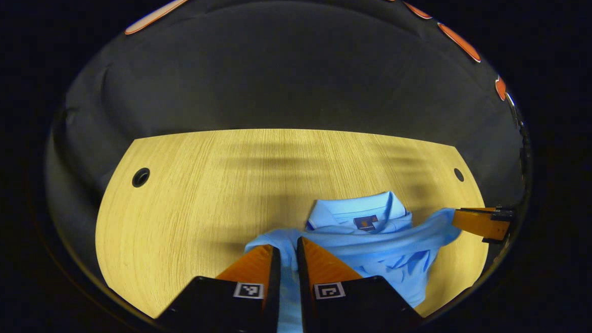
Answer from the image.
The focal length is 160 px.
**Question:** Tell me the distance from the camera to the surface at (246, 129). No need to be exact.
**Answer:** 371 millimetres.

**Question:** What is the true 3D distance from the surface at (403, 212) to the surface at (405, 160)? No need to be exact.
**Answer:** 173 millimetres.

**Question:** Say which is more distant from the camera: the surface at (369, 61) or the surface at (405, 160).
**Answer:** The surface at (405, 160).

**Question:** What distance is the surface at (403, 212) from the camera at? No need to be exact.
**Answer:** 243 millimetres.

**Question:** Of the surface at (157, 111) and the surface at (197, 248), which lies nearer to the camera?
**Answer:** The surface at (197, 248).

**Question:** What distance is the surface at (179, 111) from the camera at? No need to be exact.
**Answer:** 275 millimetres.

